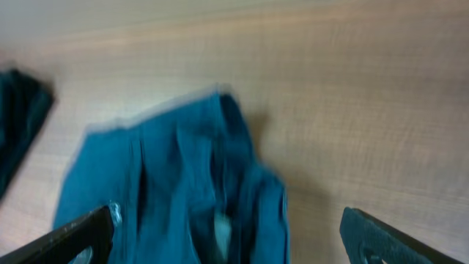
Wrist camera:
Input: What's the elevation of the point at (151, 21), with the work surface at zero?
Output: 0.7 inches
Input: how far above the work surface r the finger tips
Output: 5.9 inches
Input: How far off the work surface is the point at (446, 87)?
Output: 0.0 inches
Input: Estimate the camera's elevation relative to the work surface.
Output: 9.6 inches
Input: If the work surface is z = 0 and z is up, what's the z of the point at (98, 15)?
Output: 1.8 inches
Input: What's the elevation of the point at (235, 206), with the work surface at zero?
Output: 1.4 inches
